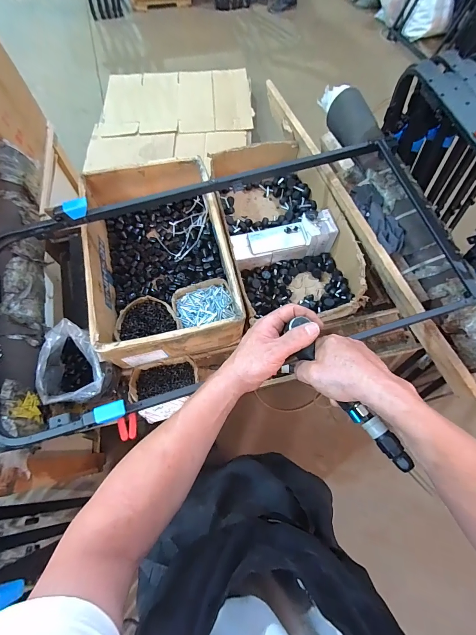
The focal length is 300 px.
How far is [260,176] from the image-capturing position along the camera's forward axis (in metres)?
0.800

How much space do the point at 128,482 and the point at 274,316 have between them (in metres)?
0.272

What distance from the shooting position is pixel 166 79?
2.093 meters

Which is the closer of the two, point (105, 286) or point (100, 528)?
point (100, 528)

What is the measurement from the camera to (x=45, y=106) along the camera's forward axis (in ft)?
6.754

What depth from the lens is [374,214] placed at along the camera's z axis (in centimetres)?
79.0

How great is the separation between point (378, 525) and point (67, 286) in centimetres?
155.5

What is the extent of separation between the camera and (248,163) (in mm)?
965

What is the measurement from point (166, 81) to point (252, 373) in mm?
2445

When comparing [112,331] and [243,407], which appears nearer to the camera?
[112,331]

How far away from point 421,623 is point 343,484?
0.564m

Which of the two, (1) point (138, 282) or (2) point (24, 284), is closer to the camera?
(2) point (24, 284)

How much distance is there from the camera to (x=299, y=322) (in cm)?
41.4

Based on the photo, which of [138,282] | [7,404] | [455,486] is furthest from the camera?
[138,282]

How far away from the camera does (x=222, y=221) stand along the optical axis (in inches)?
32.22

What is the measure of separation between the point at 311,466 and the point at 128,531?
122.2 centimetres

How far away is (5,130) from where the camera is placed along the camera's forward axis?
901 millimetres

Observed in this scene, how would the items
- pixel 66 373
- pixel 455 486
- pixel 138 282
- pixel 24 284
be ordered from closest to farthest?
1. pixel 455 486
2. pixel 24 284
3. pixel 66 373
4. pixel 138 282

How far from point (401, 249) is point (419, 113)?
1.383 ft

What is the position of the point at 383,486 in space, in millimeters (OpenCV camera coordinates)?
(615, 718, 1290)

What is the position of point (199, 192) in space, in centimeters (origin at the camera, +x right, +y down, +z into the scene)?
(-10.0, -32.3, 78.2)

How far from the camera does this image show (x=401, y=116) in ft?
2.966

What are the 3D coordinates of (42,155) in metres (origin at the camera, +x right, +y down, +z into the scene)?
(-0.697, -0.579, 1.085)
